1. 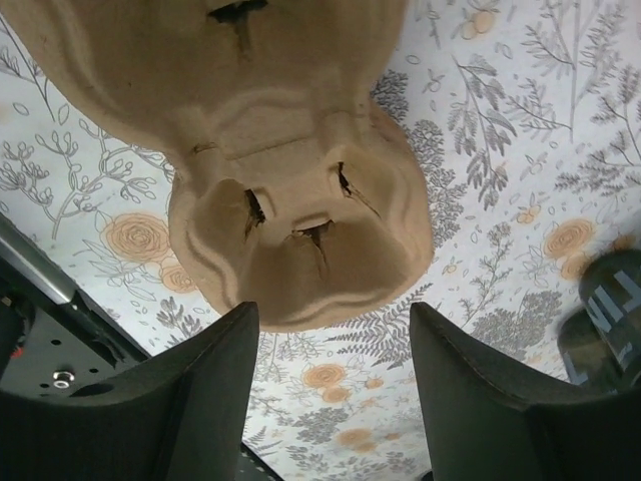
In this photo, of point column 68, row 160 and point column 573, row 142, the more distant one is point column 573, row 142.
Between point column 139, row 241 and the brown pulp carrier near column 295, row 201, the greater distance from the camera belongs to point column 139, row 241.
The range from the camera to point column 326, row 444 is 49.9 cm.
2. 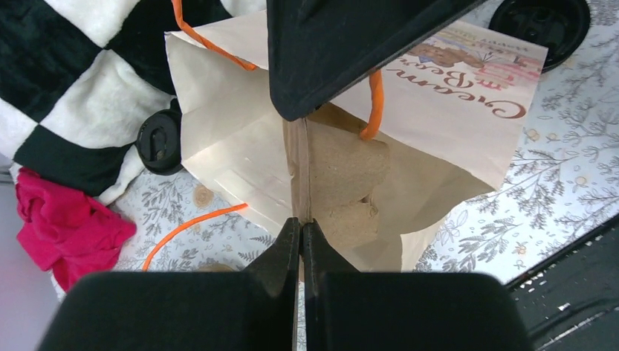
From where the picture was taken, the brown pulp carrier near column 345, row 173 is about 14.9 cm away.
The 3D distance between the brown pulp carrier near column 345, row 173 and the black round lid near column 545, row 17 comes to 34.9 cm.
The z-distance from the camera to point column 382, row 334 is 3.0 cm.
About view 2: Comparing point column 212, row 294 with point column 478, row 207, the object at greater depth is point column 478, row 207.
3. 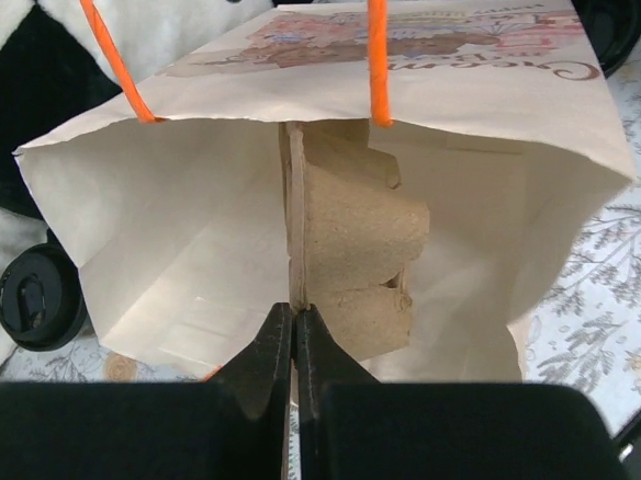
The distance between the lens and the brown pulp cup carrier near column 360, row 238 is 14.9 cm.
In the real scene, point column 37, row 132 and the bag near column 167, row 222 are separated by 20.5 cm, point to point.
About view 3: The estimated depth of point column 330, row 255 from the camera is 14.6 cm.
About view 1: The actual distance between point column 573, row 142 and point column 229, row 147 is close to 22.4 cm.
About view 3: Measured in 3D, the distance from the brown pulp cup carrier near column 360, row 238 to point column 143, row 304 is 14.3 cm.
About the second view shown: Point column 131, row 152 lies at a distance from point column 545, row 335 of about 63.0 cm.
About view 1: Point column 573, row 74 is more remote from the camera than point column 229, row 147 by 8.4 cm.
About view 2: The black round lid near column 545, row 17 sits 34.3 cm from the camera.
